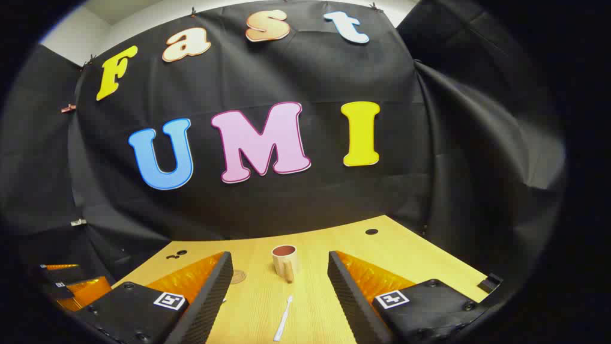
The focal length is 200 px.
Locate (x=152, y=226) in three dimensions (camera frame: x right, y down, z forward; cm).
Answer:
(-75.8, 32.2, 71.6)

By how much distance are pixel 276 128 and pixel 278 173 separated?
0.197m

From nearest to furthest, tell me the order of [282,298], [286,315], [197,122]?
[286,315], [282,298], [197,122]

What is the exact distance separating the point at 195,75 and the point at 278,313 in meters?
0.967

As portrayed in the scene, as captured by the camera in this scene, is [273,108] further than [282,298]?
Yes

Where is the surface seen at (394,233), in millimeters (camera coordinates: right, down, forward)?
(360, 270, 673)

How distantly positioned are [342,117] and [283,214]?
0.521 meters

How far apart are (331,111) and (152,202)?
3.056ft

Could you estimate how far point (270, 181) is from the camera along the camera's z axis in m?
0.757

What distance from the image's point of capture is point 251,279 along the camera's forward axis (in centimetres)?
50.0

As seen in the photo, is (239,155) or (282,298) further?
(239,155)

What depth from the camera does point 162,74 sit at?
0.560m

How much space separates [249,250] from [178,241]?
1.434 ft

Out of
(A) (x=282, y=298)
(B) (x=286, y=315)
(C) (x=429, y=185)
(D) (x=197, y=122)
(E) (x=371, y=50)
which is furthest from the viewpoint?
(C) (x=429, y=185)

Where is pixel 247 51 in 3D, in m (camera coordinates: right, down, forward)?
(-0.223, -0.583, 0.642)

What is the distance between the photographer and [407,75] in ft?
2.526

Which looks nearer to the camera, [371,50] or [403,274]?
[403,274]

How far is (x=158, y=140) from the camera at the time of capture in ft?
1.993

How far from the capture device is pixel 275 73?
68.4 cm

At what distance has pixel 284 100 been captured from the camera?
0.707 m

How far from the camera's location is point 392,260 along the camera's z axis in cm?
50.1

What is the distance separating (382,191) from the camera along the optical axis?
2.801ft

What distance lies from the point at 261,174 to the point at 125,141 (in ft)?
2.126
